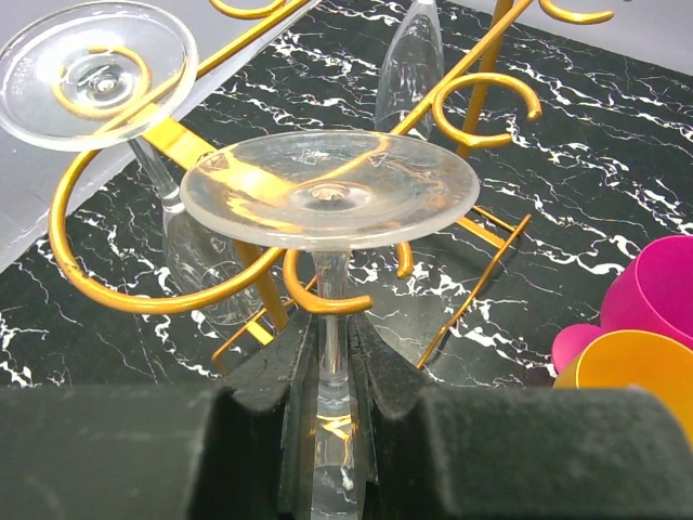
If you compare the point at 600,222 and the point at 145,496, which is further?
the point at 600,222

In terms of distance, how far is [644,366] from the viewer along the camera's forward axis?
28.8cm

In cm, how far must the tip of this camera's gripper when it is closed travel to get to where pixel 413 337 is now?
31.1

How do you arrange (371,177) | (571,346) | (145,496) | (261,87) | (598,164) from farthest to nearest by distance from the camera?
(261,87), (598,164), (571,346), (371,177), (145,496)

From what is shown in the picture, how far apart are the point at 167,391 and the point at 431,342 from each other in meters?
0.423

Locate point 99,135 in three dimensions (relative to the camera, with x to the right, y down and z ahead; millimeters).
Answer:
(-75, -40, 132)

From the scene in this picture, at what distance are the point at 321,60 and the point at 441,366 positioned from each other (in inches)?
20.28

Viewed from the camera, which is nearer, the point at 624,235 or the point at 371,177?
the point at 371,177

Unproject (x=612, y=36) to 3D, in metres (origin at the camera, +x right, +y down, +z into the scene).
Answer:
(0.426, -0.353, 0.653)

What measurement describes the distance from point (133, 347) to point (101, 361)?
1.43 inches

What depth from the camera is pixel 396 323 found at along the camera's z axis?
452 millimetres

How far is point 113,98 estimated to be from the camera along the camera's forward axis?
0.462 ft

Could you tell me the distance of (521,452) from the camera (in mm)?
31

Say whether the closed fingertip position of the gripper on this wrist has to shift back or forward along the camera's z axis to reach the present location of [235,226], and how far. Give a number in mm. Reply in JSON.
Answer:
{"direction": "back", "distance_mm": 61}

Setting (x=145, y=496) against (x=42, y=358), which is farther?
(x=42, y=358)

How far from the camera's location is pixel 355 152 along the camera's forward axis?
0.395 ft

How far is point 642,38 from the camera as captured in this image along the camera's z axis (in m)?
0.634

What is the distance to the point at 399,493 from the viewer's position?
52mm

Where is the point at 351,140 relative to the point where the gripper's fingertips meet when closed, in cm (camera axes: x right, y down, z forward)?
(0.6, -5.5, -2.4)

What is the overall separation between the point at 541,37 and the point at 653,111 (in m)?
0.208

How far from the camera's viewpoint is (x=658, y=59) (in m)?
0.631

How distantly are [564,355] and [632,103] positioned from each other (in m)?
0.403

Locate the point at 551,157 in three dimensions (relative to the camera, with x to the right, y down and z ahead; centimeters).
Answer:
(27.7, -13.7, 54.9)

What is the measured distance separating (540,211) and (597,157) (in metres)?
0.122

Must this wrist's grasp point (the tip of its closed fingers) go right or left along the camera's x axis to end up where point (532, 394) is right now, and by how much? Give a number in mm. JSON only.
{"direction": "right", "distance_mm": 17}

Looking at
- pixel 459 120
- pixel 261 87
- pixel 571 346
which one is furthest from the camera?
pixel 261 87

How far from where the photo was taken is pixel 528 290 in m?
0.461
